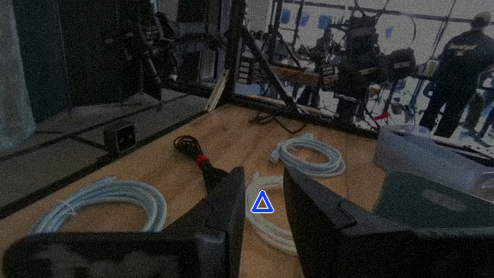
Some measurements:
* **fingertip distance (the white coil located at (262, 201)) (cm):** 27.5
